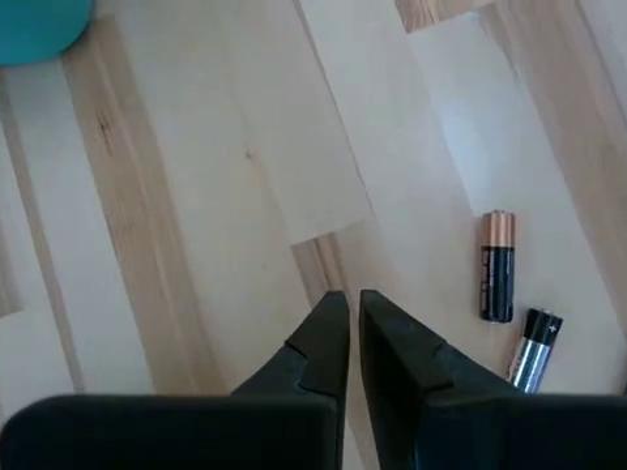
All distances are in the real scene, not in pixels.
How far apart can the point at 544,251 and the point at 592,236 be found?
0.022 m

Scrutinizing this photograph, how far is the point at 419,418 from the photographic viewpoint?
0.059 meters

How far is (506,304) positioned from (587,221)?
5.5 centimetres

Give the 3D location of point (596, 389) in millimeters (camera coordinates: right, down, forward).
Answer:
(126, 69, 187)

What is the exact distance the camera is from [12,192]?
22.7 cm

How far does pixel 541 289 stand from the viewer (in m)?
0.193

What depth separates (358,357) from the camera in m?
0.094

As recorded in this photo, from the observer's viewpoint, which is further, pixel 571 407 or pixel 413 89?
pixel 413 89

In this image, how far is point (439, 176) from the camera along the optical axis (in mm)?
201

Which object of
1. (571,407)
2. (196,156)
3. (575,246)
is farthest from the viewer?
(196,156)

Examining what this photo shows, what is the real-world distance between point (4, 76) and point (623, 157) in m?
0.320

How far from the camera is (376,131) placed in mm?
206

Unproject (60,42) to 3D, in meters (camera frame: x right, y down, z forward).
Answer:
(-0.130, -0.099, 0.215)

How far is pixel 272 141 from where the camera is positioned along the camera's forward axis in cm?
21.2

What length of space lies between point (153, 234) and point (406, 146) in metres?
0.135

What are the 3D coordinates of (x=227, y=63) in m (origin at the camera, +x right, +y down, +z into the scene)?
(-0.044, -0.089, 0.217)

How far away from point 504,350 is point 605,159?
0.099 m

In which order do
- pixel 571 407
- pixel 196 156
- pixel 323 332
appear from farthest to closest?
pixel 196 156 → pixel 323 332 → pixel 571 407

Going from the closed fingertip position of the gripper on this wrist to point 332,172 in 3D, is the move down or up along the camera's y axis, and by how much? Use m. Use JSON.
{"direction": "up", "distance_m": 0.050}

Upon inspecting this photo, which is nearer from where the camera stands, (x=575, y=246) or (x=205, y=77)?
(x=575, y=246)

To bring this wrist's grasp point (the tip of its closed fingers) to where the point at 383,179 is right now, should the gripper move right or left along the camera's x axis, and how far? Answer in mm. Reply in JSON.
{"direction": "right", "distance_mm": 24}

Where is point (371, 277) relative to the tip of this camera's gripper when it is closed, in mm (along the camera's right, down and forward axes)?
(18, 0, 93)

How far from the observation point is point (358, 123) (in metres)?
0.207

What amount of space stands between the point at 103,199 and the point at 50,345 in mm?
82

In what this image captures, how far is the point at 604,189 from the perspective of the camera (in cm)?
19.2

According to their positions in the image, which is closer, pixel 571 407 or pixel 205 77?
pixel 571 407

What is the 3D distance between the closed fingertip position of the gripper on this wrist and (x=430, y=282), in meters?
0.101
